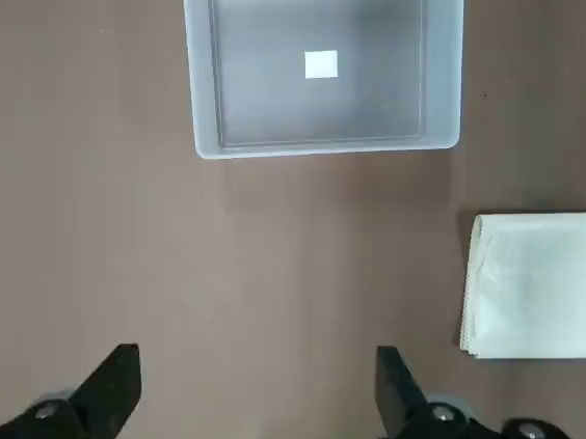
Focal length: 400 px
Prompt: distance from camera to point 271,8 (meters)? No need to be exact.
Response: around 0.56 meters

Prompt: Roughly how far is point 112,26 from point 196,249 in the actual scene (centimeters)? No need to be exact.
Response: around 34 centimeters

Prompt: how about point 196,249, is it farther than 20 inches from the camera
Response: yes

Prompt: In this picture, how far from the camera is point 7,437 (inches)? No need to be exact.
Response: around 4 inches

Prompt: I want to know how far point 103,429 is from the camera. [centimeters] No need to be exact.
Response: around 11 centimeters

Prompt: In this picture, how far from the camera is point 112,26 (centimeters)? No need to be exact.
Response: around 56 centimeters

